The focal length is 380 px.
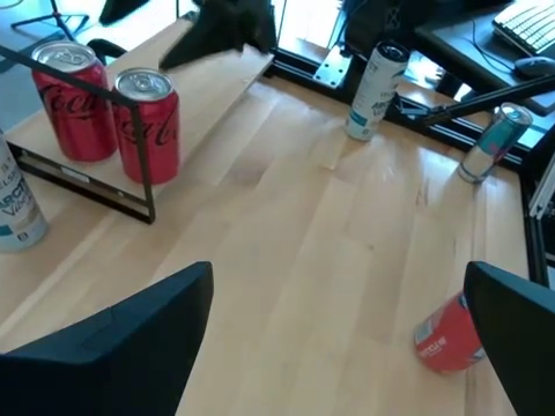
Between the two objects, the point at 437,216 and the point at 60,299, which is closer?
the point at 60,299

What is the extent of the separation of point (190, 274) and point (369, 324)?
15.22 inches

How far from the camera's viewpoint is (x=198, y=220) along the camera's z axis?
0.489 metres

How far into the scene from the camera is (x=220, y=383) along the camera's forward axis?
372 mm

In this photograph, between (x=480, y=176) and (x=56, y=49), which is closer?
(x=56, y=49)

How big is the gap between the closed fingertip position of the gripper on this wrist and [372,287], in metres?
0.387

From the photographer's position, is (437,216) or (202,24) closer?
(202,24)

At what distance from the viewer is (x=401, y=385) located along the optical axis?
400mm

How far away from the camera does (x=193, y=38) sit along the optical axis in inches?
13.16

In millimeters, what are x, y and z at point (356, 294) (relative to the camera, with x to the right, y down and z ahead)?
(99, 108, 461)

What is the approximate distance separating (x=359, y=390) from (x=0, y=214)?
1.306ft

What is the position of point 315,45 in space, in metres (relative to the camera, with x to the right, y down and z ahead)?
(0.084, -0.357, 0.821)

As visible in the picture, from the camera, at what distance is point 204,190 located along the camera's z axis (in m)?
0.523

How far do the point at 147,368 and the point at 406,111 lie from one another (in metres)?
0.718

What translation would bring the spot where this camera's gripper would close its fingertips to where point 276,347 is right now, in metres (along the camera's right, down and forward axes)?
(-0.017, 0.131, 0.295)

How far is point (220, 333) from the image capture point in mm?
403

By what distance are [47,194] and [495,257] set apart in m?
0.622

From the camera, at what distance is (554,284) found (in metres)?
1.647

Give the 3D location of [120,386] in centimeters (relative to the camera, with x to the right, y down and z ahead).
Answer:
(-2.7, 3.1, 6.5)

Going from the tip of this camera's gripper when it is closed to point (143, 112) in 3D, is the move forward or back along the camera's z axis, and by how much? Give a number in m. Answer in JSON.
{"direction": "forward", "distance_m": 0.258}

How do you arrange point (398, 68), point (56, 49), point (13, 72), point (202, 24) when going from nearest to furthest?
point (202, 24) < point (56, 49) < point (398, 68) < point (13, 72)

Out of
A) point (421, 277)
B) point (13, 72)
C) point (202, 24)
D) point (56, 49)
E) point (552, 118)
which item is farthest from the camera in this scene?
point (13, 72)

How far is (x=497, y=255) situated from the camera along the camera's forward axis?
1.792 ft

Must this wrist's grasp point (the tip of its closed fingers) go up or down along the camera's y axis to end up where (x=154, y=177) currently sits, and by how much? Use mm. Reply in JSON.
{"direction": "up", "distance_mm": 55}

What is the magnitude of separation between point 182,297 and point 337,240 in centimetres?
43.5

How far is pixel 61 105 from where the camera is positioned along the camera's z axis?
38.6 centimetres

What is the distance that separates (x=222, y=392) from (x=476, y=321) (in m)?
0.328
